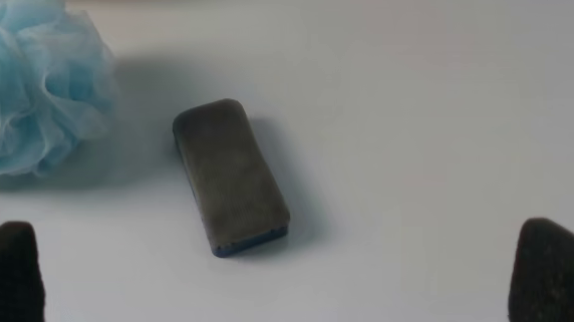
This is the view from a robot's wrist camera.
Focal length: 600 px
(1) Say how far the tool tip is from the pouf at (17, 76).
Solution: About 29 centimeters straight-line.
